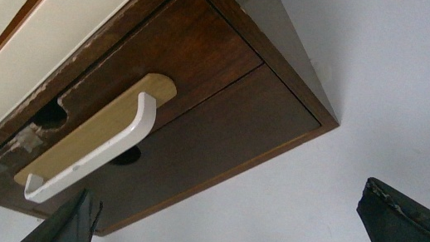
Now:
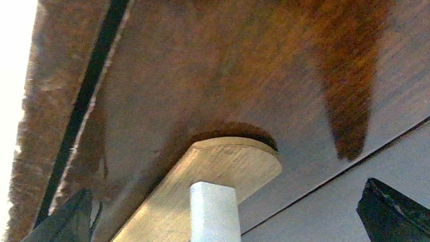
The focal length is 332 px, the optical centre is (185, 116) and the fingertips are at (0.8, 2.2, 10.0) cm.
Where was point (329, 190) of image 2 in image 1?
[194, 111]
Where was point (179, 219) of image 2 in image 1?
[125, 112]
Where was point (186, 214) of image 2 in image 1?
[129, 110]
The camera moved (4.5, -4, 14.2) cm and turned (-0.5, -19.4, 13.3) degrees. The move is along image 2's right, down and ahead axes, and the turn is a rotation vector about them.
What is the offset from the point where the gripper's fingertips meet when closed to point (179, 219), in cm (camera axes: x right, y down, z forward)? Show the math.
Same point in image 1: (125, 112)
Lens distortion: small
Without the rotation = (125, 112) rotated by (0.5, 19.4, -13.3) degrees = (238, 110)
Parallax in y = 110 - 219 = -109 px
Pixels from centre = 110 - 116 = -6 px
Depth = (focal length * move down - pixels from centre * move ahead) / parallax = (332 * (-4) - (-6) * 14.2) / (-109) = (-1328 - (-85.2)) / (-109) = -1242.8 / (-109) = 11.4 cm
Right of the camera = (x - centre x) * depth / focal length = (179 - 185) * 11.4 / 332 = -0.2 cm
Down from the camera = (y - centre y) * depth / focal length = (219 - 116) * 11.4 / 332 = 3.5 cm
From the fingertips = (right, down, depth) - fingertips = (-0.2, 3.5, 11.4) - (0.8, 2.2, 10.0) = (-1.0, 1.3, 1.4) cm
Between the fingers? no
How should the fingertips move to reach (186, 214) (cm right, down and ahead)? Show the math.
Same point in image 1: (129, 110)
Lens distortion: small
Without the rotation = (129, 110) rotated by (0.5, 19.4, -13.3) degrees = (241, 107)
Parallax in y = 107 - 214 = -107 px
Pixels from centre = 107 - 116 = -9 px
Depth = (focal length * move down - pixels from centre * move ahead) / parallax = (332 * (-4) - (-9) * 14.2) / (-107) = (-1328 - (-127.8)) / (-107) = -1200.2 / (-107) = 11.2 cm
Right of the camera = (x - centre x) * depth / focal length = (186 - 185) * 11.2 / 332 = 0.0 cm
Down from the camera = (y - centre y) * depth / focal length = (214 - 116) * 11.2 / 332 = 3.3 cm
From the fingertips = (right, down, depth) - fingertips = (0.0, 3.3, 11.2) - (0.8, 2.2, 10.0) = (-0.8, 1.1, 1.2) cm
Between the fingers? maybe
